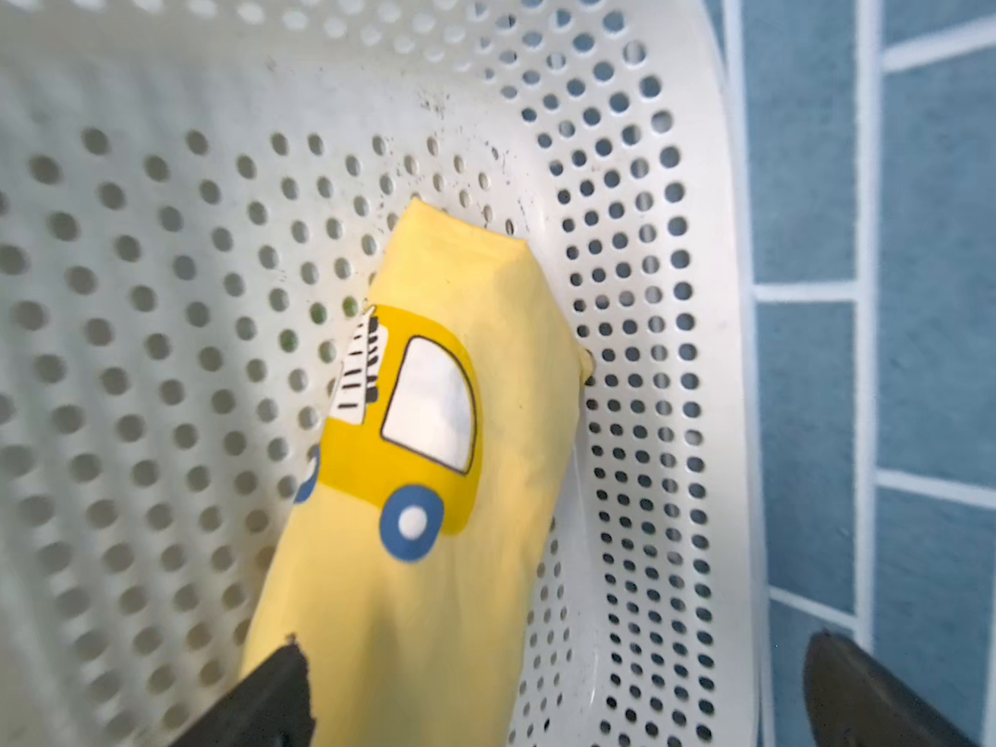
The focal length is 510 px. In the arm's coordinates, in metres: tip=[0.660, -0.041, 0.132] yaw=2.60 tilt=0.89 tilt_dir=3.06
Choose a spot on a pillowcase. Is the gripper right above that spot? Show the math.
Pillowcase: pixel (428, 487)
Where the gripper would land: (368, 544)
Error right in the picture ≈ 0.018 m
Error up in the picture ≈ 0.012 m
Picture right, in the arm's axes = (cos(yaw), sin(yaw)) = (cos(2.60), sin(2.60)) = (-0.857, 0.516)
Picture up, in the arm's axes = (-sin(yaw), cos(yaw)) = (-0.516, -0.857)
Move = error right * picture right + error up * picture up = 0.018 * (-0.857, 0.516) + 0.012 * (-0.516, -0.857) = (-0.022, -0.001) m
Goal = tip + move = (0.660, -0.041) + (-0.022, -0.001) = (0.638, -0.042) m
Length of the move = sqrt((-0.022)^2 + (-0.001)^2) = 0.022 m
Lined up (within 0.02 m)? 0.022 >= 0.02, so no
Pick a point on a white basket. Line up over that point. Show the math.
White basket: pixel (718, 211)
Where the gripper would land: (368, 544)
Error right in the picture ≈ 0.113 m
Error up in the picture ≈ 0.092 m
Picture right, in the arm's axes = (cos(yaw), sin(yaw)) = (cos(2.60), sin(2.60)) = (-0.857, 0.516)
Picture up, in the arm's axes = (-sin(yaw), cos(yaw)) = (-0.516, -0.857)
Move = error right * picture right + error up * picture up = 0.113 * (-0.857, 0.516) + 0.092 * (-0.516, -0.857) = (-0.144, -0.021) m
Goal = tip + move = (0.660, -0.041) + (-0.144, -0.021) = (0.516, -0.062) m
Length of the move = sqrt((-0.144)^2 + (-0.021)^2) = 0.146 m
Lined up to begin with (within 0.02 m)? 0.146 >= 0.02, so no
